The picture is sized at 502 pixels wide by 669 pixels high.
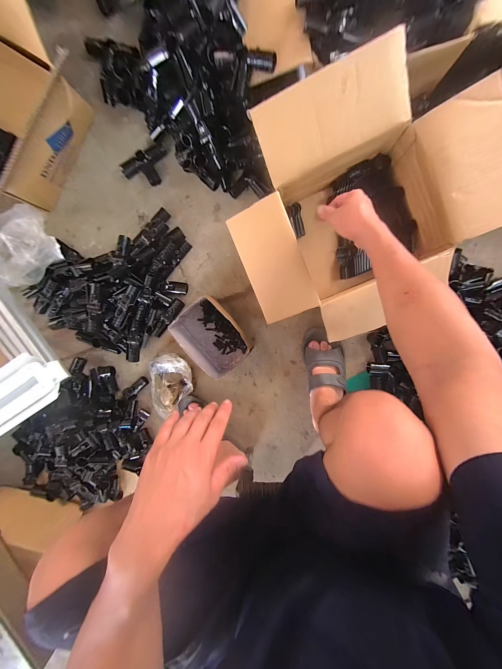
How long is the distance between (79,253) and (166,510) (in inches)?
29.33

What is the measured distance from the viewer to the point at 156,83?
0.569 m

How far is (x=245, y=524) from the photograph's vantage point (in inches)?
16.82

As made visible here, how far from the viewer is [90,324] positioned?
0.655 metres

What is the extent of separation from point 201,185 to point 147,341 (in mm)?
475

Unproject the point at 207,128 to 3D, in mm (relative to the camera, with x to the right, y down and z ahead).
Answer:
(-102, -486, 559)

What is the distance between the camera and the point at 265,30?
498 mm

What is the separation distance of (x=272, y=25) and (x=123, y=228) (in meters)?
0.569

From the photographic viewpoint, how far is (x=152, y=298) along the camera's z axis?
2.174 feet

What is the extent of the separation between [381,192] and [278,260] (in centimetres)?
32.3

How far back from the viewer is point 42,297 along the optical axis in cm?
69.9

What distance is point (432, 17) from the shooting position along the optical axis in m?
0.462

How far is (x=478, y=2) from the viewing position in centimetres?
45.4

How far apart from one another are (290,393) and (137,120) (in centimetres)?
88.8

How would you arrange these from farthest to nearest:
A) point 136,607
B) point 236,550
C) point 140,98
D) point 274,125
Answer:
point 140,98 → point 274,125 → point 236,550 → point 136,607

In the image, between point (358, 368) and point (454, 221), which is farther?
point (358, 368)

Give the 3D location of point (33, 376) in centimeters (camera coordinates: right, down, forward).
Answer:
(-51.5, 10.0, 56.1)

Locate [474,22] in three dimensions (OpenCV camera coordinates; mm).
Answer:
(445, -621, 472)

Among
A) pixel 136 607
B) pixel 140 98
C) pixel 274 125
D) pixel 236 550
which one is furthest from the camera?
pixel 140 98

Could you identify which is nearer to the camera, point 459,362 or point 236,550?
point 459,362

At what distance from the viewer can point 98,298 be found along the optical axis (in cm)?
64.5

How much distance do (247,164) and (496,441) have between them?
712mm

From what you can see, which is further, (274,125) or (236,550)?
(274,125)
